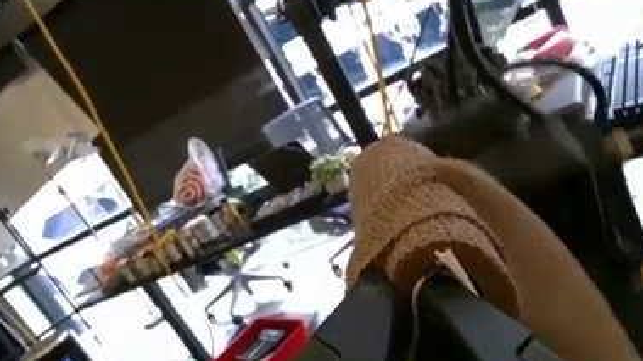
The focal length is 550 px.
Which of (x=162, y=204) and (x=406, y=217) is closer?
(x=406, y=217)

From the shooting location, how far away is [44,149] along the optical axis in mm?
4134

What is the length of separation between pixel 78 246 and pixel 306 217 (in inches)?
114.30

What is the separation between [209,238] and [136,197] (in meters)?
1.635

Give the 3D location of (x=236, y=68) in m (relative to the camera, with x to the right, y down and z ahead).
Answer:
(-0.532, -0.705, 3.536)

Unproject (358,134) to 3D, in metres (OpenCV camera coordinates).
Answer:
(0.079, -0.093, 1.138)

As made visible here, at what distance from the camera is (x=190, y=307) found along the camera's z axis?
3.665 m

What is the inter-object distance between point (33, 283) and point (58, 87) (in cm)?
176.4

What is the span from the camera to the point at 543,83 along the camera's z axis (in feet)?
3.532

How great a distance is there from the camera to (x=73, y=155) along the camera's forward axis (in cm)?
408.1

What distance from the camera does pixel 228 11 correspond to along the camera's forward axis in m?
3.457

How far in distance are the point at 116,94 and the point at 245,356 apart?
6.733 ft

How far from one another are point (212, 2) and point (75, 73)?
1.111 metres

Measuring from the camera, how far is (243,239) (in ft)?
7.796

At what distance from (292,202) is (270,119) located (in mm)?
1455

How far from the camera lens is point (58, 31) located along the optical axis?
374.4cm

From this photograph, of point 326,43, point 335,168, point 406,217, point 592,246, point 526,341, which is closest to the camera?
point 526,341

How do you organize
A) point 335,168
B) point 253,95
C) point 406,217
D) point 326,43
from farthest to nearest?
point 253,95 → point 335,168 → point 326,43 → point 406,217

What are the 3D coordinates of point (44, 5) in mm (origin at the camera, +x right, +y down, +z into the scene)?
(-1810, -1142, 3709)

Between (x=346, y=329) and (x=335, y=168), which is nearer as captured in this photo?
(x=346, y=329)

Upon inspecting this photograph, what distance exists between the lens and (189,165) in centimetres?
360.9

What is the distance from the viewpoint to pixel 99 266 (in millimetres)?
2743

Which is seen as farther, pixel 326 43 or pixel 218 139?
pixel 218 139
